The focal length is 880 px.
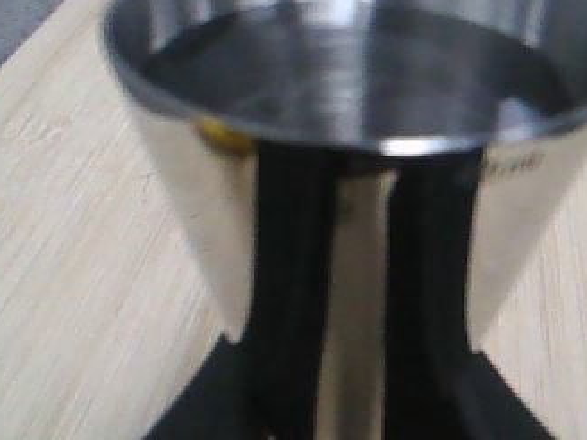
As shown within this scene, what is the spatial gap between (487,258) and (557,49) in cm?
2.6

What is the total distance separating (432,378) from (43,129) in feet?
0.701

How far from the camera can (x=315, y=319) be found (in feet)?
0.247

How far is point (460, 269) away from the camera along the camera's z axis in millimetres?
72

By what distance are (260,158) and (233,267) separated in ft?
0.051

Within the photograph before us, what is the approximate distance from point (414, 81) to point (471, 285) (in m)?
0.030

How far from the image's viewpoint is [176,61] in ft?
0.296

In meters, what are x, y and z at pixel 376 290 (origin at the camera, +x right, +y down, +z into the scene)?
(0.007, 0.006, 0.071)

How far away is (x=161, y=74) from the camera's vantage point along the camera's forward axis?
0.287ft

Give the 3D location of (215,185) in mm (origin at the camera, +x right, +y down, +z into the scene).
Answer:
(-6, -3, 68)

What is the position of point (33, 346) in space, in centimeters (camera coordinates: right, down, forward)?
(-5.8, 2.8, 20.8)

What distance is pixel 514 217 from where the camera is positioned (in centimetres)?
7.1

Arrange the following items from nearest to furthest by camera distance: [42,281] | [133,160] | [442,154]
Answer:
[442,154]
[42,281]
[133,160]

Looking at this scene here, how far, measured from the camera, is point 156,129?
0.226ft

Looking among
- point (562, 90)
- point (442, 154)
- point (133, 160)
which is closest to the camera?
point (442, 154)

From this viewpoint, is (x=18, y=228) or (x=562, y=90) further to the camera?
(x=18, y=228)

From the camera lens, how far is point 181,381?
20.0 cm

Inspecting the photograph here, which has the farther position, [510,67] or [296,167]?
[510,67]

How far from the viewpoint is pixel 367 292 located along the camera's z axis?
0.071 m

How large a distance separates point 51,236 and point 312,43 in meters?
0.154

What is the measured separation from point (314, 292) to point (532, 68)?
0.036 metres

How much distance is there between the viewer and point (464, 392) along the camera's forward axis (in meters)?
0.094

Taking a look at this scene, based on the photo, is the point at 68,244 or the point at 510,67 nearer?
the point at 510,67
